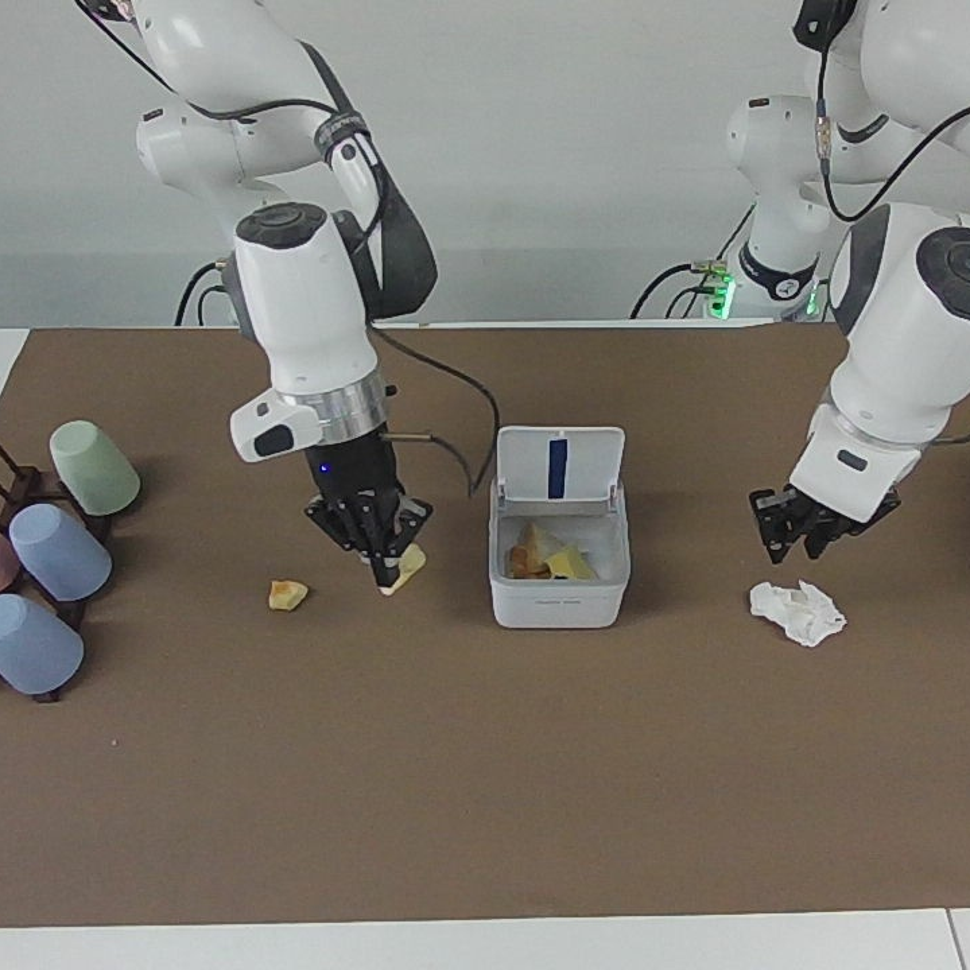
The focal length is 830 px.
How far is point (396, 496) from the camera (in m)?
0.735
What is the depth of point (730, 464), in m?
1.102
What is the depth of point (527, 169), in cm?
174.1
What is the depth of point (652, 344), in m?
1.238
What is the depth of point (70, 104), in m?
1.567
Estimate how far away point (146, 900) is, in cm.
78.2
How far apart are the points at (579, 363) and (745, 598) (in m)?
0.428
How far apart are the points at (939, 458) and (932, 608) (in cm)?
23.4
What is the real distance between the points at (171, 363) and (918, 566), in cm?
104.4
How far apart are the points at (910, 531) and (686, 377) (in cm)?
36.5
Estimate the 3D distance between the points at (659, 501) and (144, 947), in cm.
72.6
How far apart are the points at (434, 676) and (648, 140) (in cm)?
125.5
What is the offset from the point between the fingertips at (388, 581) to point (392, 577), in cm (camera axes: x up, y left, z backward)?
0.6, -0.7, 1.7
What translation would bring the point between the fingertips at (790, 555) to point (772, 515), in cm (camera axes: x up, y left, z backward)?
4.2, 4.1, 8.4
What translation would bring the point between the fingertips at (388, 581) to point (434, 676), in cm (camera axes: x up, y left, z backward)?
-11.8, -3.2, -10.5
